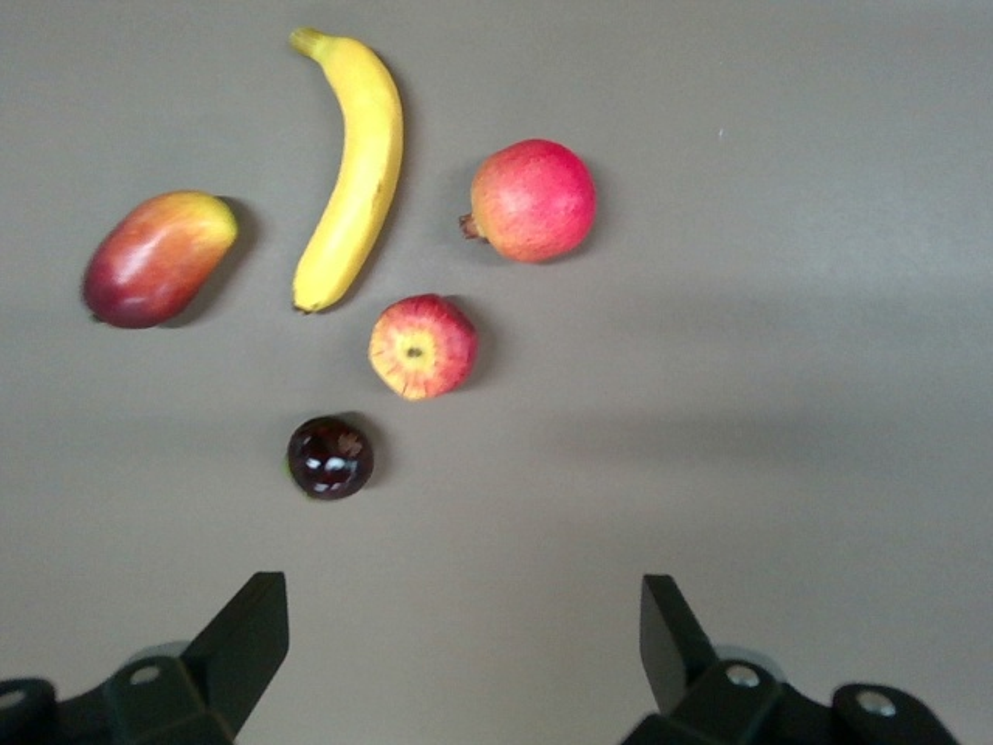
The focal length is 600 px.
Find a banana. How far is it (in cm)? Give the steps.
Location: (349, 165)
Opposite edges: (346, 37), (349, 287)
Apparent size = √((349 - 346)² + (287 - 37)²) = 250 px
Actual size ≈ 16.3 cm
Depth = focal length × actual size / apparent size = 600 × 16.3 / 250 = 39.1 cm
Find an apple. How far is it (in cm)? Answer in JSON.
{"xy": [422, 346], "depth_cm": 38.0}
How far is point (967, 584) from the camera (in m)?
0.440
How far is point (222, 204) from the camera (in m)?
0.413
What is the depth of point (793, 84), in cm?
39.6
